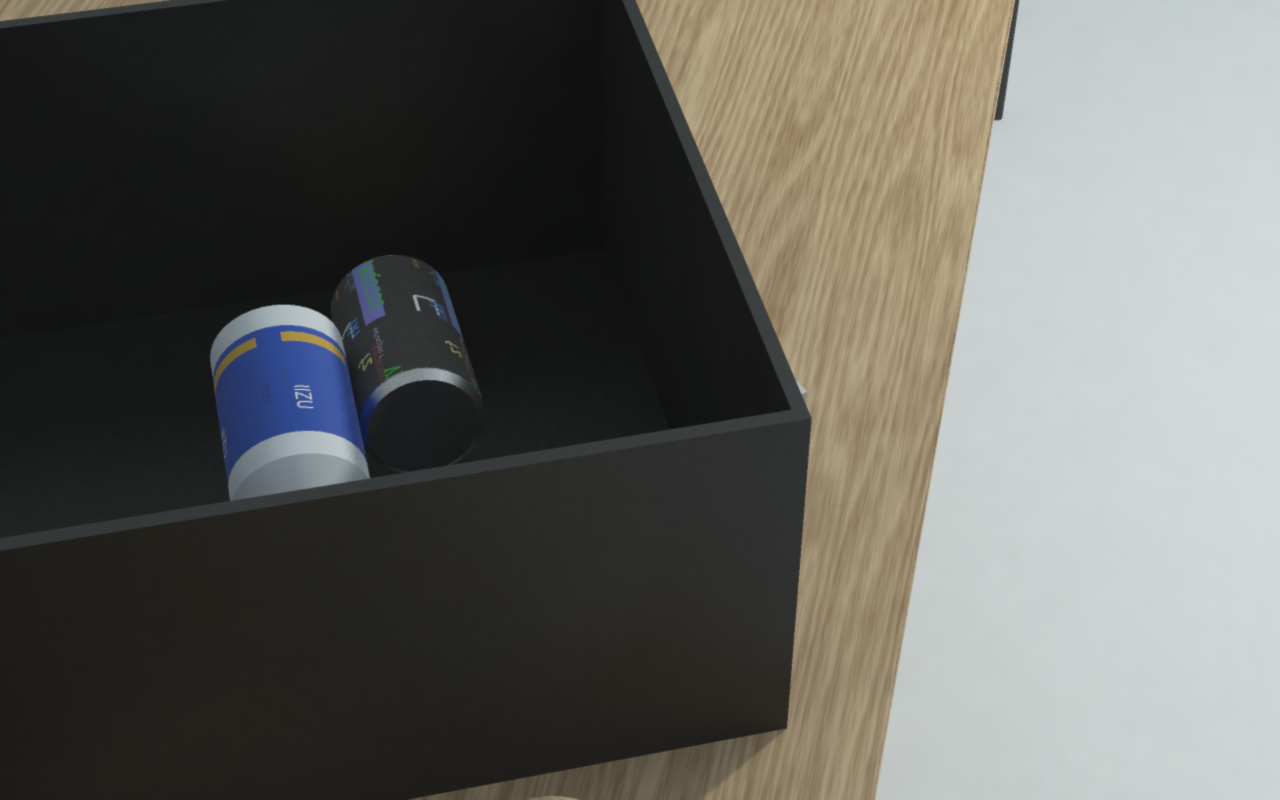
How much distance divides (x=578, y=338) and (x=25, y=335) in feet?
1.107

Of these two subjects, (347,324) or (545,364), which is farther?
(545,364)

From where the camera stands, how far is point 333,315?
1177 millimetres

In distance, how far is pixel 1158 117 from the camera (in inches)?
109.96

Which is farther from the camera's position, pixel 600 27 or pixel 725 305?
pixel 600 27

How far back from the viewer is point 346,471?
3.413ft

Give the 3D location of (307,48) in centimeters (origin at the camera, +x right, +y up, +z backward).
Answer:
(-18.9, 20.0, -121.6)

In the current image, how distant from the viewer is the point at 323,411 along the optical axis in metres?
1.055

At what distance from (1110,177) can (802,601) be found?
1671 mm

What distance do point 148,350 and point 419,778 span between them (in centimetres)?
37.8

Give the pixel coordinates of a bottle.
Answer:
(285,403)

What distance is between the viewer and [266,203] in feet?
4.208

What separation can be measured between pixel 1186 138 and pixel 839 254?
5.004 feet

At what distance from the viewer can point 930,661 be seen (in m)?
2.128

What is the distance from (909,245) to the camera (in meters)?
1.376

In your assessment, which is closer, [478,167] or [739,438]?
[739,438]

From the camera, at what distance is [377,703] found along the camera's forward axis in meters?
1.006

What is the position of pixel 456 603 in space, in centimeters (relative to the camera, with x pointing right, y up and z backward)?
(-8.3, -9.2, -97.1)
